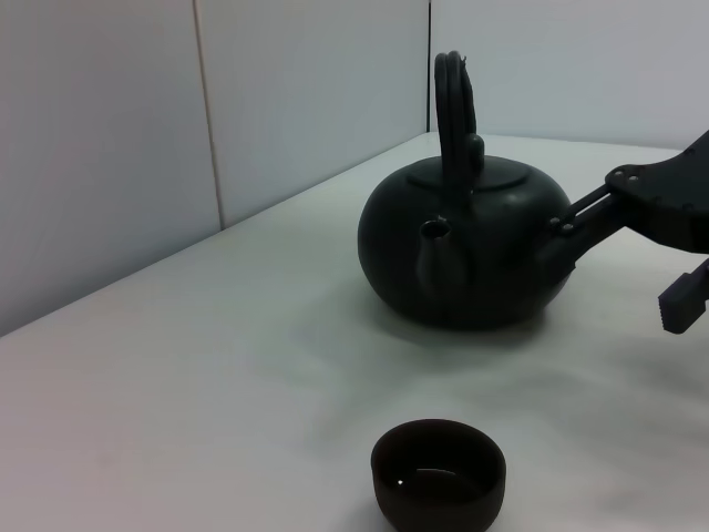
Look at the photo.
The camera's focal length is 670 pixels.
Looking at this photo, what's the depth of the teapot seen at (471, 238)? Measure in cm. 34.9 cm
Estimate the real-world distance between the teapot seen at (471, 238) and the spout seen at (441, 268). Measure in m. 0.022 m
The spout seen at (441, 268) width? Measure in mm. 25 mm
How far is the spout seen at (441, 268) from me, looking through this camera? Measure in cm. 35.2 cm
